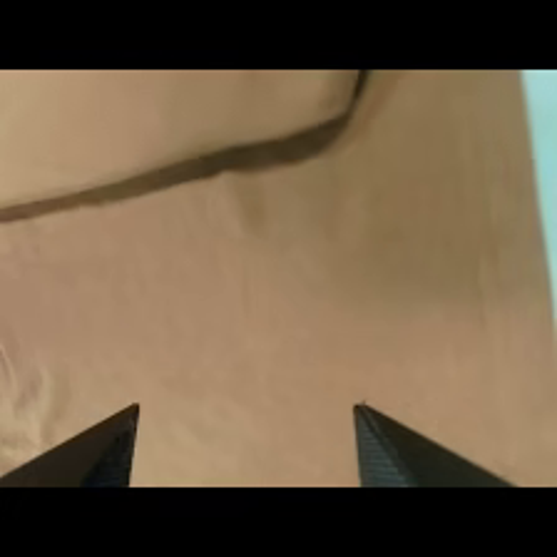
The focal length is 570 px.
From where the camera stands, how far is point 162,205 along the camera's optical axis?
264mm

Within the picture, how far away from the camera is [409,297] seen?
0.21 metres

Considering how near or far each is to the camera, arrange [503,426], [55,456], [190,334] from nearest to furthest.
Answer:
[55,456]
[503,426]
[190,334]

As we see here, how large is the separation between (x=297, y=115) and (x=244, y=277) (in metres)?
0.07

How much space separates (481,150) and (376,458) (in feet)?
0.33

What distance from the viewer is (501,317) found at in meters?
0.19

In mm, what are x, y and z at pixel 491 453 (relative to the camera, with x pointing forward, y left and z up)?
(210, -92, -53)

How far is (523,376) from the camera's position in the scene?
19.4 cm

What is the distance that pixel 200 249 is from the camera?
0.854 feet

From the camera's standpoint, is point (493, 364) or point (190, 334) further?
point (190, 334)

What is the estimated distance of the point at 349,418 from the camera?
24.3 centimetres

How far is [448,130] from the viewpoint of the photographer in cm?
18.2

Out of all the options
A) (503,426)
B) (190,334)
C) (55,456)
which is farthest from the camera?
(190,334)

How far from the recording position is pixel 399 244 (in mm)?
204

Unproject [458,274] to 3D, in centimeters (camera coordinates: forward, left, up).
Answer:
(19.5, -7.4, 1.2)

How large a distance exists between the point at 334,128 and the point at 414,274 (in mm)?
60

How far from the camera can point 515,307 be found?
187 millimetres

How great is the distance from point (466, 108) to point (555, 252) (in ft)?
0.17

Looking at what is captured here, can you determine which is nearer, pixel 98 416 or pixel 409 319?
pixel 409 319

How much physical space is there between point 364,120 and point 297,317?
84mm

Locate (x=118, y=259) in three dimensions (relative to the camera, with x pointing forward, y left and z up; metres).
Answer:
(0.295, 0.064, 0.026)

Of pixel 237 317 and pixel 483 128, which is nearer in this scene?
pixel 483 128

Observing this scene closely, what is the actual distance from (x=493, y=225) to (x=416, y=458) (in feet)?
0.27
